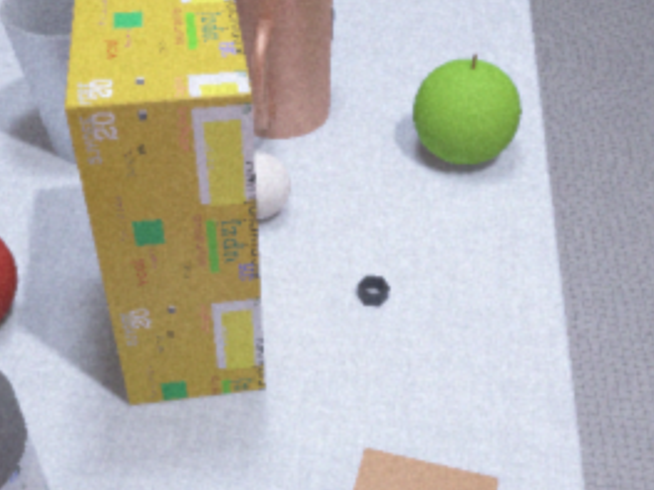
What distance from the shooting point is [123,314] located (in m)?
0.386

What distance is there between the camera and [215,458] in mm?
410

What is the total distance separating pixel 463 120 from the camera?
0.535 m

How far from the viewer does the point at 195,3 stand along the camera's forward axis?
14.50 inches

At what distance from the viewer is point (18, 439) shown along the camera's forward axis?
0.290m

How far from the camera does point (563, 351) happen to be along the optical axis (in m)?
0.461

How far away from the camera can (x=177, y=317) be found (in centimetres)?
39.3

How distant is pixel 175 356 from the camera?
16.18 inches
